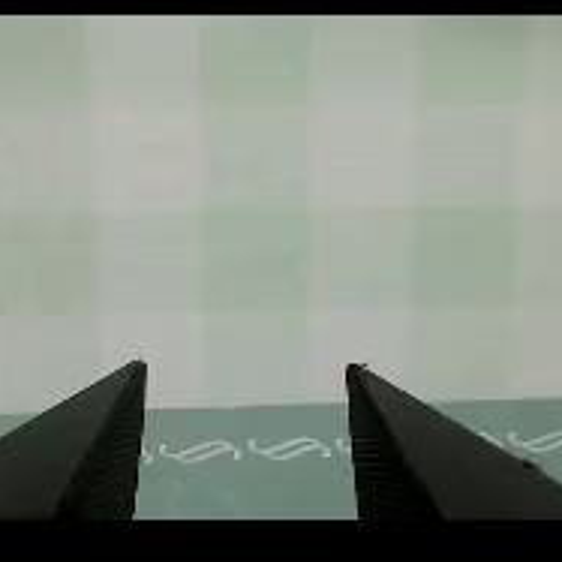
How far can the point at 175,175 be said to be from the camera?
26.7cm

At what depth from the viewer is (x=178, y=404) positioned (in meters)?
0.283

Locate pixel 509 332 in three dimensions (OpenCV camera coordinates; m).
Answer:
(0.090, 0.020, 0.286)

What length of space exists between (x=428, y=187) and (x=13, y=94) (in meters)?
0.156

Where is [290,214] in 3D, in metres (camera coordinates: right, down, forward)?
(0.003, -0.025, 0.272)

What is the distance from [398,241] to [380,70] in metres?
0.064

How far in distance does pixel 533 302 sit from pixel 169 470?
6.22 inches

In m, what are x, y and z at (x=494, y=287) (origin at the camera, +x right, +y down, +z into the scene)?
(0.083, 0.002, 0.283)

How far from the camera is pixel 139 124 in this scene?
0.860 ft

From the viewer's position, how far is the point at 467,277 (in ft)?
0.923

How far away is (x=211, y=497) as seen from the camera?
0.290 meters

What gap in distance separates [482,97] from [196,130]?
0.347 ft

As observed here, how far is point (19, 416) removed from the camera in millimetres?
280

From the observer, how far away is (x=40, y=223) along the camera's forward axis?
267mm

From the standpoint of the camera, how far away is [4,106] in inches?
10.15

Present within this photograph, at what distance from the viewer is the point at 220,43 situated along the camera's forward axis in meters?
0.258

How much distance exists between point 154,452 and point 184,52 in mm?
153

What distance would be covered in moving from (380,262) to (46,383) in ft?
0.450
